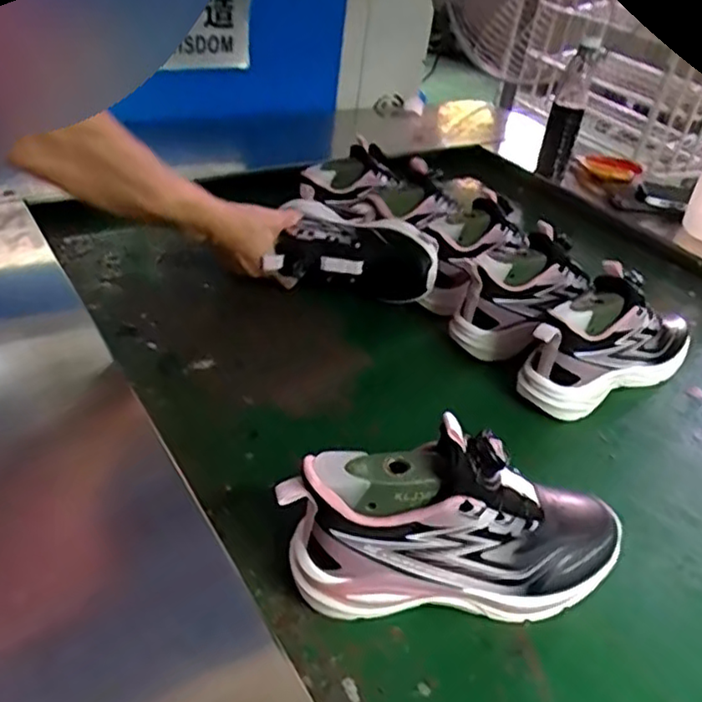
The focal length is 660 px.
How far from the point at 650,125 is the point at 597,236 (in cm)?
162.6

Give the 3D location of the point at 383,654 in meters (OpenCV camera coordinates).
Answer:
(0.021, 0.203, 0.443)

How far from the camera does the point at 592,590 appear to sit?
1.598ft

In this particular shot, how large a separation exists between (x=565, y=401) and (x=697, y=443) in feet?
0.43

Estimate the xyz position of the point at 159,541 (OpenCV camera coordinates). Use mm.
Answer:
(-260, 258, 900)

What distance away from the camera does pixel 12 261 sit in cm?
106.1

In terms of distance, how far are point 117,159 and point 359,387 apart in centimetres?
31.3

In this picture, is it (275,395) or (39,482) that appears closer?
(275,395)

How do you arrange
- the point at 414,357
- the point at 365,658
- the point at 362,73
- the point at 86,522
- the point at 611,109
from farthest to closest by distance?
the point at 611,109
the point at 362,73
the point at 86,522
the point at 414,357
the point at 365,658

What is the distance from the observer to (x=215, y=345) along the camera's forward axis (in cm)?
68.5

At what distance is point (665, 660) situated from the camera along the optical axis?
466 mm

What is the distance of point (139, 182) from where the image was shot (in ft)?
2.23

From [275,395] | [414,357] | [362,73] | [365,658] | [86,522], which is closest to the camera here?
[365,658]

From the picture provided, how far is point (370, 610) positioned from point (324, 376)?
26.8 cm

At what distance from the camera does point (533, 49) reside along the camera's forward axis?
249.8 centimetres

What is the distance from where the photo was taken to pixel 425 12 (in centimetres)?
116.9

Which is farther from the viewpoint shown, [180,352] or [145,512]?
[145,512]

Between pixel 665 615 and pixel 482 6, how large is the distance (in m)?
1.16

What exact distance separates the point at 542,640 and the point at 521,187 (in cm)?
79.2

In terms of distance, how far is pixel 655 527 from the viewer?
0.56 m

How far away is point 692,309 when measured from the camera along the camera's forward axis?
0.84m

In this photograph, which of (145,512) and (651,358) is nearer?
(651,358)

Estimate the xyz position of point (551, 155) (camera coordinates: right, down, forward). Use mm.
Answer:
(325, -317, 1071)
